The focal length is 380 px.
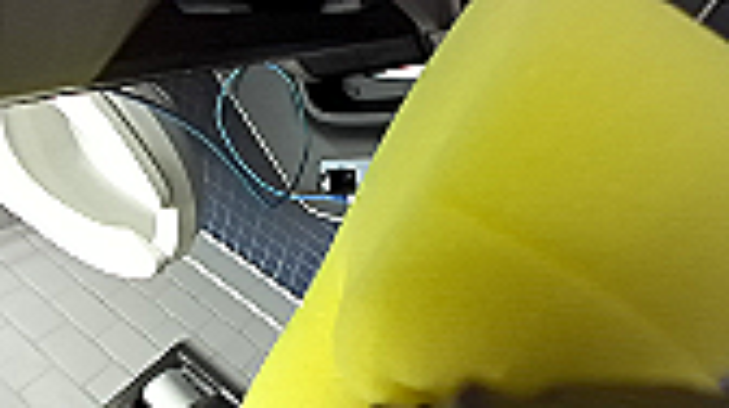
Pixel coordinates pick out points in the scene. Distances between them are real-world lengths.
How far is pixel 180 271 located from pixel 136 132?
0.650m

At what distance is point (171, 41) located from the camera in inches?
5.31

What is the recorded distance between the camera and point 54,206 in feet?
2.126

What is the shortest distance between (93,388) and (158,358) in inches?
5.38

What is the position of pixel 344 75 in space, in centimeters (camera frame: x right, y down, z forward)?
(-1.0, -13.7, 39.3)

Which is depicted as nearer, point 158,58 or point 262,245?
point 158,58

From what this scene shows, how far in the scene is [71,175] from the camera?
0.657 metres

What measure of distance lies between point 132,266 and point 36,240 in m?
0.620

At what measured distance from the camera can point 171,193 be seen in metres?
0.545

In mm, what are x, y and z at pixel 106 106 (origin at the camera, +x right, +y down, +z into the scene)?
(-323, -132, 491)

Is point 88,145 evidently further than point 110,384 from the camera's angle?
No

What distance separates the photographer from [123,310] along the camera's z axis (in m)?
0.957

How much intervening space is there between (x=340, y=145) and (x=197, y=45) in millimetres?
327

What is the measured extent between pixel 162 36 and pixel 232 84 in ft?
1.380

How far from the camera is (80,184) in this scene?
0.658m

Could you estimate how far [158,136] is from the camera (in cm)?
52.0

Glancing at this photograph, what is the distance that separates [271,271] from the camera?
1.110 meters

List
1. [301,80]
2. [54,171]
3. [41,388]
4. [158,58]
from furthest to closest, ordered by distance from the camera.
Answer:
[41,388] > [54,171] > [301,80] > [158,58]

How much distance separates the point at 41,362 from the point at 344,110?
92.1cm

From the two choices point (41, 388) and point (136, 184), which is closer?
point (136, 184)

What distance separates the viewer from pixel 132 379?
85.9cm

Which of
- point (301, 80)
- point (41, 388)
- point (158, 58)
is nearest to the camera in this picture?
point (158, 58)

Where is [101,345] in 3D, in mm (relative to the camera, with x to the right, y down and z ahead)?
(-599, 327, 894)
